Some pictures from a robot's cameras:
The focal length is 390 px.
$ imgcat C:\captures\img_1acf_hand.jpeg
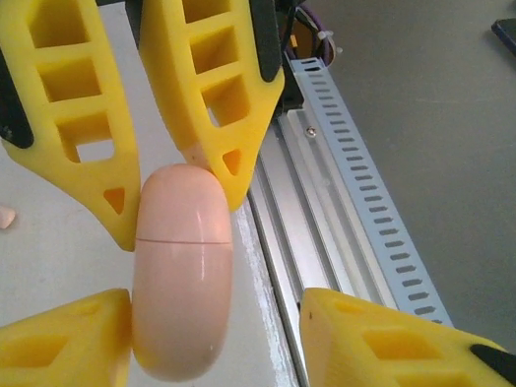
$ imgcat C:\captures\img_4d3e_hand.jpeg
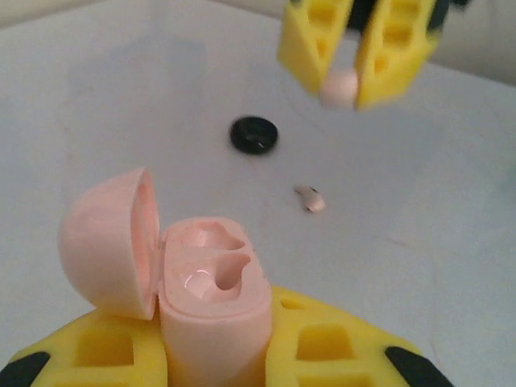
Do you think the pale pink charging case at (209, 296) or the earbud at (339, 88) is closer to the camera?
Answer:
The pale pink charging case.
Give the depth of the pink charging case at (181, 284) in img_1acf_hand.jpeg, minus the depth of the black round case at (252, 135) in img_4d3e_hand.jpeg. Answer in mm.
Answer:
-295 millimeters.
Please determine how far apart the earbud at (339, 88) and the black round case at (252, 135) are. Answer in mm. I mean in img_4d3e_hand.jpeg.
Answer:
~218 millimeters.
